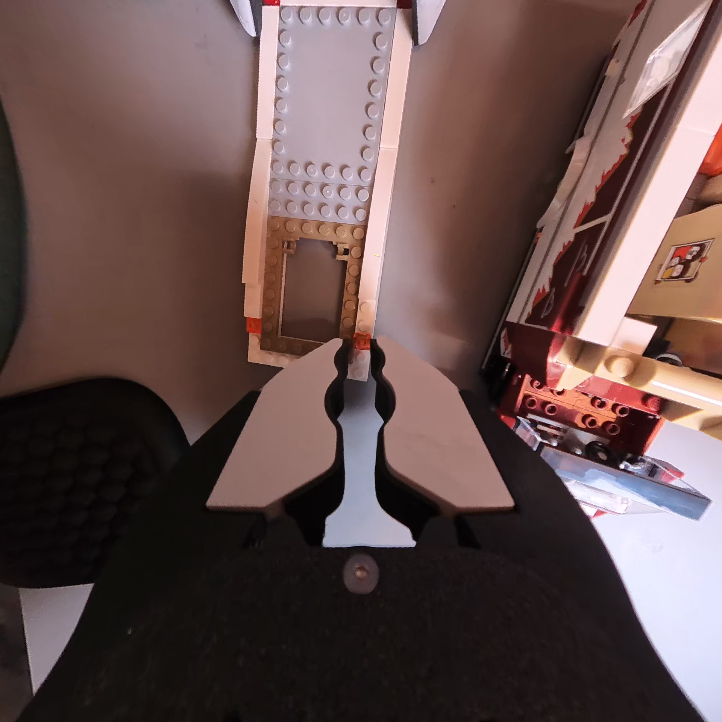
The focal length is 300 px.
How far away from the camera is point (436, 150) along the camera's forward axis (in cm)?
13.3

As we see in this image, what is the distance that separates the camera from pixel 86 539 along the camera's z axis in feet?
0.608

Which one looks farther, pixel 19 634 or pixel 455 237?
pixel 19 634

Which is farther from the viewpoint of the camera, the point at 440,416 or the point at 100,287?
the point at 100,287

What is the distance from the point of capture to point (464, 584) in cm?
4.8

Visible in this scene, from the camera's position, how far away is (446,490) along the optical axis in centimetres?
6.6

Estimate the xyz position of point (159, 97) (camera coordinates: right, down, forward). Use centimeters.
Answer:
(-9.7, -12.6, 14.5)

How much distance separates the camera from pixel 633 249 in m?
0.072

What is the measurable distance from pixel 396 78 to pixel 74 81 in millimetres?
160

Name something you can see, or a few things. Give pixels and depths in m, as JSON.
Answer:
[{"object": "small white brick", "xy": [360, 365], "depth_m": 0.153}, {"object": "orange stud", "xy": [361, 340], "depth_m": 0.147}]

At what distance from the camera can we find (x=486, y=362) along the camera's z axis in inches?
5.57

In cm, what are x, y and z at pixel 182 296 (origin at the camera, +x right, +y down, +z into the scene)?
(-9.7, -3.5, 16.5)

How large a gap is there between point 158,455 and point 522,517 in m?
0.183

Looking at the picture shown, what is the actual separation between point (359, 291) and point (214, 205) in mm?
86

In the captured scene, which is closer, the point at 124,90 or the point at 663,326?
the point at 663,326

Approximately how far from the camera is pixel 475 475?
70mm

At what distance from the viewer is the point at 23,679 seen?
1.349 metres

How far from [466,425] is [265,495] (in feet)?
0.176
